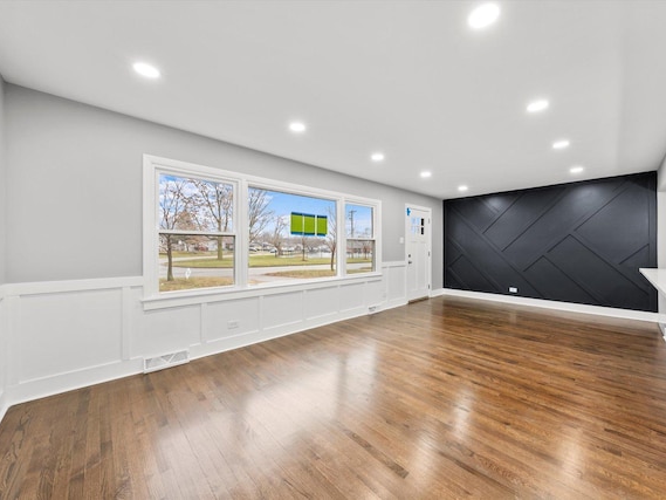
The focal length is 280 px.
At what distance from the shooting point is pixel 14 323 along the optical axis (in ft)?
7.89

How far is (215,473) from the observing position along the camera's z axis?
162cm

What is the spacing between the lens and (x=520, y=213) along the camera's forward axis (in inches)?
236

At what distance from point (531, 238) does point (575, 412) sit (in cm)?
472

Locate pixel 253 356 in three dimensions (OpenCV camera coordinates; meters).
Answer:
(-0.91, 1.24, 3.31)

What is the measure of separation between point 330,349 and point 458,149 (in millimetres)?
3081

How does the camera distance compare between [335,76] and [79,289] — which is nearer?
[335,76]

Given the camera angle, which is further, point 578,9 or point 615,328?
point 615,328

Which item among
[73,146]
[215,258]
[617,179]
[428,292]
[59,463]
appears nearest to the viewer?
[59,463]

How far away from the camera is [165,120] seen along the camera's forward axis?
298 cm

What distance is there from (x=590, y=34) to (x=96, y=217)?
403 cm

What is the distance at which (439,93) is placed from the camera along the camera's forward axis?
2305 millimetres

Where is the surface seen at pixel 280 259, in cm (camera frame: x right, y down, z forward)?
(-77, 14, 425)

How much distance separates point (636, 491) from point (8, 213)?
15.0ft

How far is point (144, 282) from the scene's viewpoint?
2.95 metres

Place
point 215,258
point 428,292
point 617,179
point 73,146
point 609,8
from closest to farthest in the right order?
point 609,8, point 73,146, point 215,258, point 617,179, point 428,292

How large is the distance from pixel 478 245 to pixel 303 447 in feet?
20.7

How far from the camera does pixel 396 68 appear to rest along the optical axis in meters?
2.02

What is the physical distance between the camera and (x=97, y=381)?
272cm

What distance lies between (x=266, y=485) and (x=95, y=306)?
2.32 m

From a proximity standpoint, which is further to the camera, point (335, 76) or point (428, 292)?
point (428, 292)

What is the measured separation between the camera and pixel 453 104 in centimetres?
249

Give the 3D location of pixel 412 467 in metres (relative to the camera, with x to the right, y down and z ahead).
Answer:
(0.47, 1.26, 1.59)
